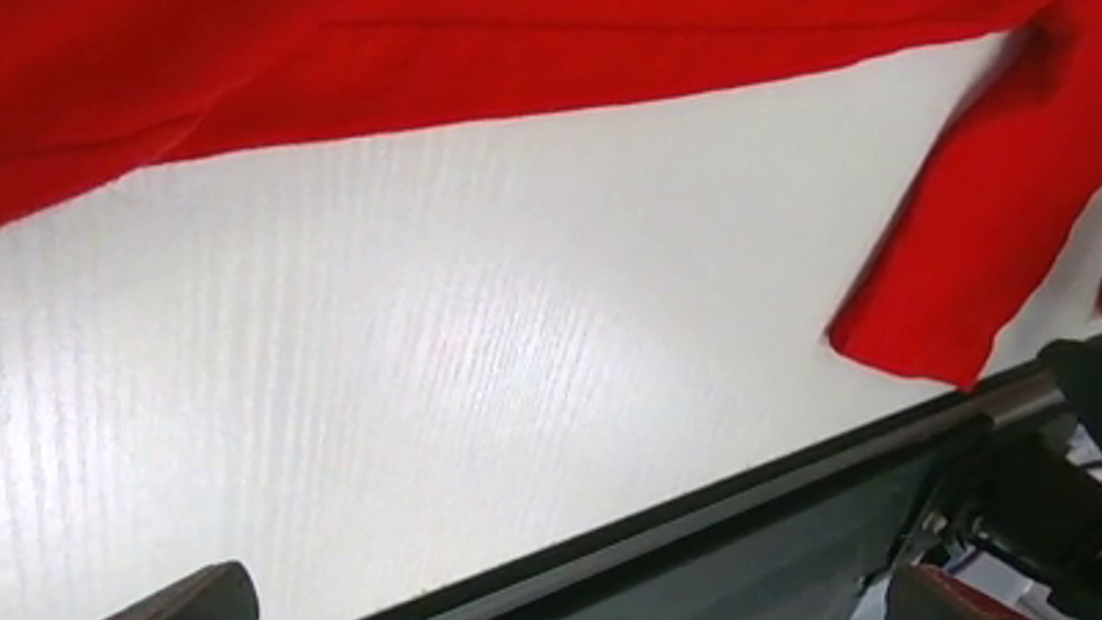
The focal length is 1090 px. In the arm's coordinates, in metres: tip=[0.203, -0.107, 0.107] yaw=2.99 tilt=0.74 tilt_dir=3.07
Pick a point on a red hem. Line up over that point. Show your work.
Red hem: at (489, 73)
Spot straight below the gripper: (219, 273)
Gap right in the picture: about 0.059 m
Gap up in the picture: about 0.020 m
Picture right, in the arm's axes = (cos(yaw), sin(yaw)) = (cos(2.99), sin(2.99)) = (-0.989, 0.151)
Picture up, in the arm's axes = (-sin(yaw), cos(yaw)) = (-0.151, -0.989)
Move = gap right * picture right + gap up * picture up = 0.059 * (-0.989, 0.151) + 0.020 * (-0.151, -0.989) = (-0.061, -0.011) m
New position = tip + move = (0.203, -0.107) + (-0.061, -0.011) = (0.142, -0.118) m
Distance to move = sqrt((-0.061)^2 + (-0.011)^2) = 0.062 m
Already lined up (within 0.02 m)? 0.062 >= 0.02, so no
